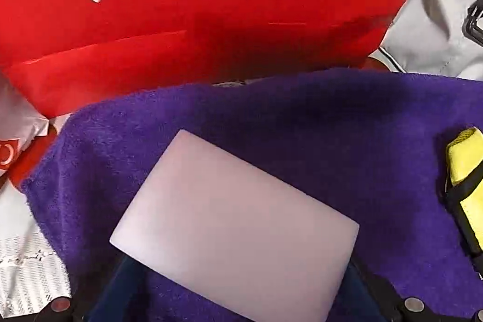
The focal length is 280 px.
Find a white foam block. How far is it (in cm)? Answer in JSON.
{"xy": [235, 233], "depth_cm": 9.4}
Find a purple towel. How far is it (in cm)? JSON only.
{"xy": [286, 137], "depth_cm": 14.1}
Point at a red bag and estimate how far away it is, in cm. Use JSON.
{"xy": [148, 4], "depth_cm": 9.5}
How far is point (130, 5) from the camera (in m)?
0.093
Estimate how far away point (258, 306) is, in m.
0.089
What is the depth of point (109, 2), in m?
0.088
